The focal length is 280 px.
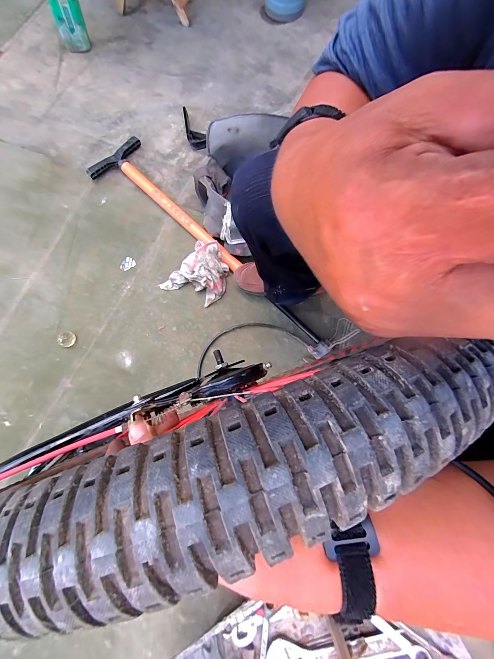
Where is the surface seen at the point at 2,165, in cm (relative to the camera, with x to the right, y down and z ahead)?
(-81.5, -55.0, 80.3)

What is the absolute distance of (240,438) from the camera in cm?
10.3

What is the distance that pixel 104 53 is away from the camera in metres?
0.926

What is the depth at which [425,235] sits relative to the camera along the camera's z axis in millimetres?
73

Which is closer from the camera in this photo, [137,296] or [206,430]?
[206,430]

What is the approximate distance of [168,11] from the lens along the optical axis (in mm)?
996

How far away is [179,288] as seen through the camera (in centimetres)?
76.5

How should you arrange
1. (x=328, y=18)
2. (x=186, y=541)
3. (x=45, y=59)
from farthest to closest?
(x=328, y=18)
(x=45, y=59)
(x=186, y=541)

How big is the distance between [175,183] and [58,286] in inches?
18.62

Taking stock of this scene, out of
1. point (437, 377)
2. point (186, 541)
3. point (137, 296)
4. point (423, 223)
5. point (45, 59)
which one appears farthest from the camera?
point (45, 59)

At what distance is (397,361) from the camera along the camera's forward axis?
125mm

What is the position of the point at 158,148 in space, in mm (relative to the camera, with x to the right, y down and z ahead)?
(-306, -624, 855)

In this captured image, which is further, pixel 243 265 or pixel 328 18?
pixel 328 18

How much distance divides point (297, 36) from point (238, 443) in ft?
4.937

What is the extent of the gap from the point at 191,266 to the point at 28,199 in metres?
0.597

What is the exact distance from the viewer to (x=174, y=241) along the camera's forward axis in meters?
0.802

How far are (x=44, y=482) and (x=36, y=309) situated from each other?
0.791m

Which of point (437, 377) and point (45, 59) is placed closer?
point (437, 377)

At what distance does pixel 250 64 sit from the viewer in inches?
37.13

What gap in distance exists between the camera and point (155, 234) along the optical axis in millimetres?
807

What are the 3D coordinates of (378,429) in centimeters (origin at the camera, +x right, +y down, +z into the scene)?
(4.6, 3.4, 10.7)

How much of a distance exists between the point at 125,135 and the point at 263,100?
51.2 cm

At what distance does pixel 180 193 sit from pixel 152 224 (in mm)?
140
